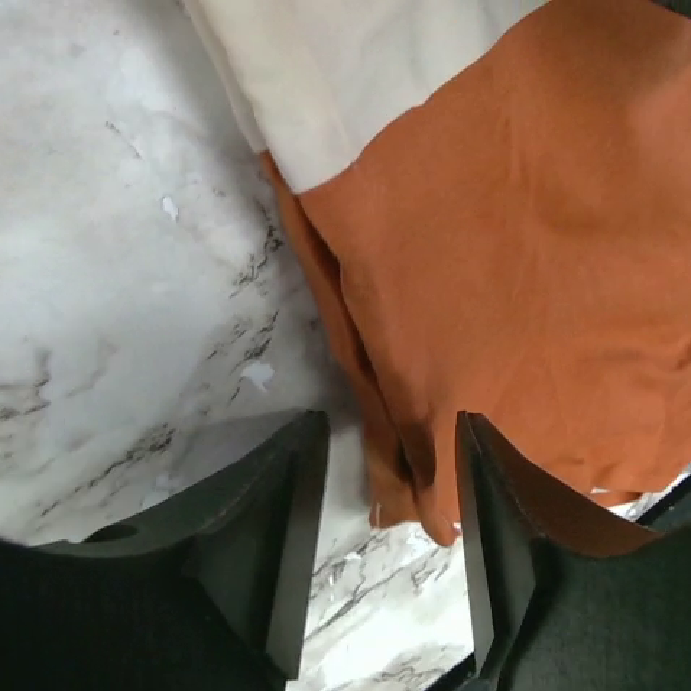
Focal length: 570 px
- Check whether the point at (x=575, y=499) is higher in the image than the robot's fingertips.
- no
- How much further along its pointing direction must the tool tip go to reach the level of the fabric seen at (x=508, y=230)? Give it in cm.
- approx. 4.9 cm
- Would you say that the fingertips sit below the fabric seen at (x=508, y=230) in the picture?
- yes
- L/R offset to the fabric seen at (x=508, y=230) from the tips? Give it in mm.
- right by 33 mm
